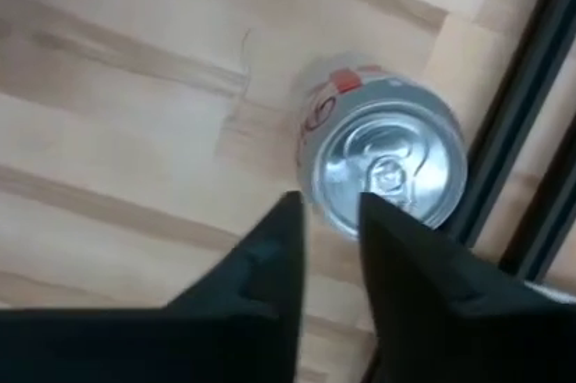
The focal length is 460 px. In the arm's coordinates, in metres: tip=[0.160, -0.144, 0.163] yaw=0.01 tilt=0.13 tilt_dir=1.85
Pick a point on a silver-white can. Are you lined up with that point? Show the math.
Silver-white can: at (392, 167)
Spot straight below the gripper: (335, 155)
Error right in the picture: about 0.020 m
Error up in the picture: about -0.004 m
Picture right, in the arm's axes = (cos(yaw), sin(yaw)) = (cos(0.01), sin(0.01)) = (1.000, 0.010)
Picture up, in the arm's axes = (-sin(yaw), cos(yaw)) = (-0.010, 1.000)
Move = error right * picture right + error up * picture up = 0.020 * (1.000, 0.010) + (-0.004) * (-0.010, 1.000) = (0.020, -0.004) m
New position = tip + move = (0.160, -0.144) + (0.020, -0.004) = (0.180, -0.148) m
Distance to move = sqrt(0.020^2 + (-0.004)^2) = 0.02040 m
Lined up (within 0.02 m)? 0.02040 >= 0.02, so no
